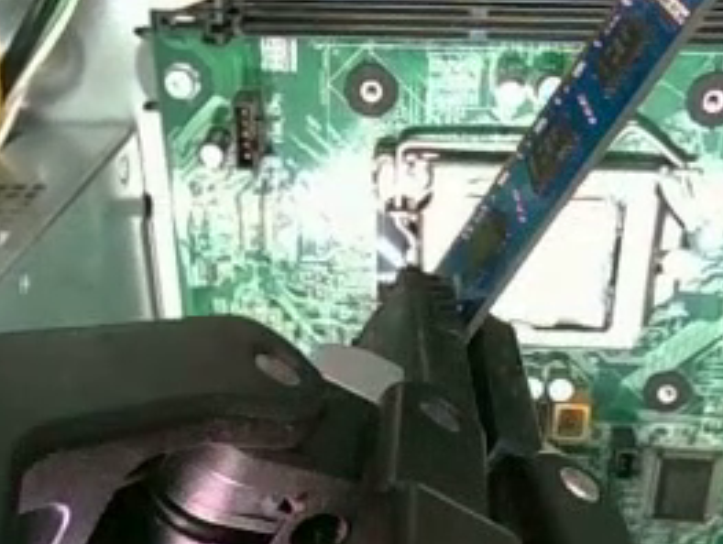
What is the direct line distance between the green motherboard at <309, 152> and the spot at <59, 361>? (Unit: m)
0.166m
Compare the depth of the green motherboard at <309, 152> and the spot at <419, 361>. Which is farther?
the green motherboard at <309, 152>
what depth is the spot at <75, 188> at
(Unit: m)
0.234m
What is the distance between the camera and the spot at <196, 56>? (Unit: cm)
25.2cm
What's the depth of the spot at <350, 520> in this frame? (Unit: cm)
11.8cm
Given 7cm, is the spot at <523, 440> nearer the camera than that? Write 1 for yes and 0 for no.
0
